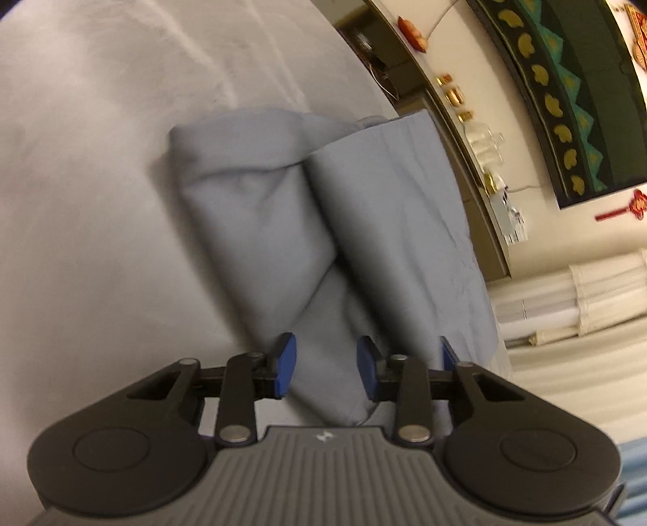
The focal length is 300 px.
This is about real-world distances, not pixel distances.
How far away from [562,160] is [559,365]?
4.253 ft

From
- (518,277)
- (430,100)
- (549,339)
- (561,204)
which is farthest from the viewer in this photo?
(518,277)

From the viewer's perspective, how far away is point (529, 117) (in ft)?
3.883

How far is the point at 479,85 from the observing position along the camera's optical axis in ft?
3.943

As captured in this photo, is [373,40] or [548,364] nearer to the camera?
[373,40]

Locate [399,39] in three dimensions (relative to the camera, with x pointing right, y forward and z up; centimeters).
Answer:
(33.6, 99.1, 103.5)

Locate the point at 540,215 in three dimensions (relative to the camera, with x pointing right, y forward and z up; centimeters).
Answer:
(140.1, 153.9, 38.4)

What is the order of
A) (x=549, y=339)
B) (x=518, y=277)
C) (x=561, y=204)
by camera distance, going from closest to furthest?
(x=561, y=204) → (x=549, y=339) → (x=518, y=277)

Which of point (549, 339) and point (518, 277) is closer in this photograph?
point (549, 339)

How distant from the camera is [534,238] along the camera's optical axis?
166.0cm

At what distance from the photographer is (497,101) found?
121.7cm

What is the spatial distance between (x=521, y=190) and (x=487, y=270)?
55.6cm

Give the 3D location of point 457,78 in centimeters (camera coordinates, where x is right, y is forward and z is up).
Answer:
(71.2, 122.6, 104.4)

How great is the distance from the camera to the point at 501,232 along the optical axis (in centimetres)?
165.0

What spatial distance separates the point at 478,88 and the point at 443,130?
17.06 inches

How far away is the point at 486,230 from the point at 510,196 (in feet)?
1.290

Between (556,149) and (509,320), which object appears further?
(509,320)

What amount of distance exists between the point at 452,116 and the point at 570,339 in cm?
164.3

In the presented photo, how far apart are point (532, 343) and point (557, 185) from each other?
1.073 metres

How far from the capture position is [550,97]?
3.249 feet

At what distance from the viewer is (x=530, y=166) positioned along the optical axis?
4.518 ft

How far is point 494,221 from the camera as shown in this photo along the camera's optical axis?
1519mm

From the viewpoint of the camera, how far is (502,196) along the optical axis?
1.513 m
